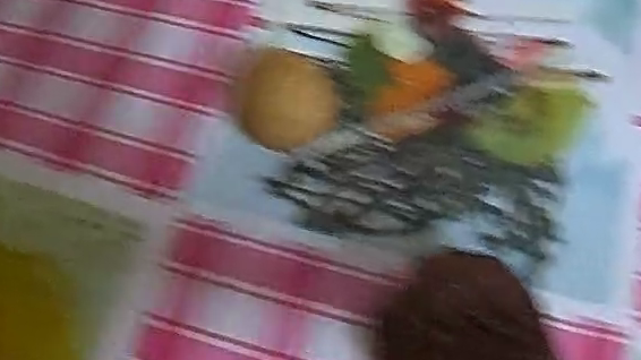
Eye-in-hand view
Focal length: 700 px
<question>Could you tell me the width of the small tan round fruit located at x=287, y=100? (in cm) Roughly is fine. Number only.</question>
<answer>3</answer>
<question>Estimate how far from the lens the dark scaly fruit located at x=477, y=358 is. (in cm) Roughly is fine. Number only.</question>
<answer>14</answer>
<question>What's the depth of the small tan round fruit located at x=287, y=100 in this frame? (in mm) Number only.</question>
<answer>172</answer>
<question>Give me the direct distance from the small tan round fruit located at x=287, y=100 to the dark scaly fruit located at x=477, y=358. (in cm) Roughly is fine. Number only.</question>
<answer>8</answer>
